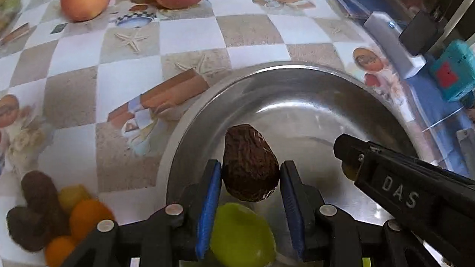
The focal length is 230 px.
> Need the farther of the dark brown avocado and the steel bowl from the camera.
steel bowl
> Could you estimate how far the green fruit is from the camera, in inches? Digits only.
5
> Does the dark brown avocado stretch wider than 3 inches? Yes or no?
No.
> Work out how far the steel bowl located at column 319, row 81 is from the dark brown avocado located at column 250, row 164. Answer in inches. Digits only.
5
